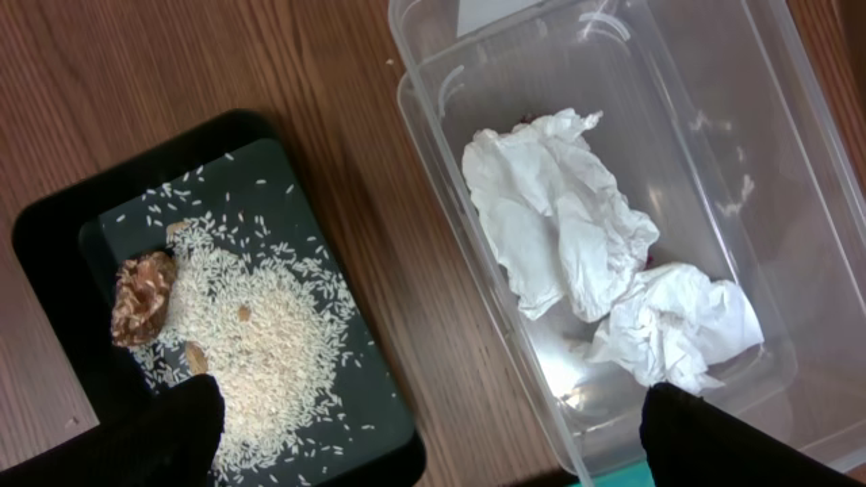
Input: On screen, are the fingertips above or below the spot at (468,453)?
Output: above
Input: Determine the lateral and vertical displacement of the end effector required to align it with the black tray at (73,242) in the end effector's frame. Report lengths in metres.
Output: 0.257 metres to the left and 0.063 metres down
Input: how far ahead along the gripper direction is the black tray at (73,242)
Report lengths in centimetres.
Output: 20.7 centimetres
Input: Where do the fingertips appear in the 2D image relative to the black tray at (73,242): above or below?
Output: below
